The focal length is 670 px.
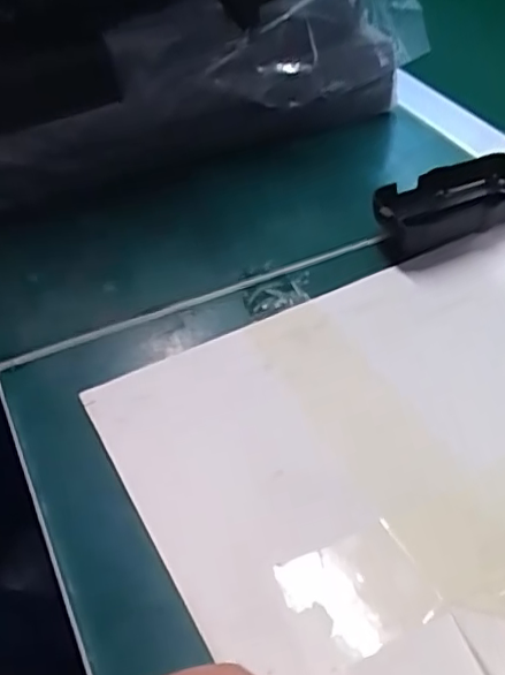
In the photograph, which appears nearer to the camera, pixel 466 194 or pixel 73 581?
pixel 73 581

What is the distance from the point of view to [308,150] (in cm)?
52.9

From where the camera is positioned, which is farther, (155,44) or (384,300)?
(155,44)

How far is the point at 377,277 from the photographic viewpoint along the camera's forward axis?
15.35 inches

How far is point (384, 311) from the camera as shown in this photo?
0.365 metres

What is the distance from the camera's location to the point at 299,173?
53.2cm

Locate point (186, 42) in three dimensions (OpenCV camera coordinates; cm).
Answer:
(-4.1, -18.7, 44.3)

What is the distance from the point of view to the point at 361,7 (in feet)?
1.590

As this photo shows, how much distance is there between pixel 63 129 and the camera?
41.2 cm

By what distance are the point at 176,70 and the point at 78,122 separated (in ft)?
0.254

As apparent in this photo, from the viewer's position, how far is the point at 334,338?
0.354 meters

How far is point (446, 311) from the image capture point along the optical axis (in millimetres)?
365

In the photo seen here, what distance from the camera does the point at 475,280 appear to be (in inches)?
14.91

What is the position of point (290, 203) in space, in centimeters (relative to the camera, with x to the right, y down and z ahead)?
(3.1, -10.6, 54.0)

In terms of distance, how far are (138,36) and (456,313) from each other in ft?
0.838

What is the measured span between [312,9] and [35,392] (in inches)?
12.22

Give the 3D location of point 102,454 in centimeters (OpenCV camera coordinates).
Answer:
(-6.8, 5.3, 30.8)

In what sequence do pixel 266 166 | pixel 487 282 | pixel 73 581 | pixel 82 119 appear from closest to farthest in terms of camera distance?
pixel 73 581 → pixel 487 282 → pixel 82 119 → pixel 266 166

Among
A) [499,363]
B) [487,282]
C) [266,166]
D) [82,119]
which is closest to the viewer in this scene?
[499,363]

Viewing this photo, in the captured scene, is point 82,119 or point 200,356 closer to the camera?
point 200,356

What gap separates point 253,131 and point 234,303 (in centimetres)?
16.0

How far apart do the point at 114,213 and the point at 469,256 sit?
24.2cm

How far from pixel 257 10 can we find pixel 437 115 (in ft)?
0.705
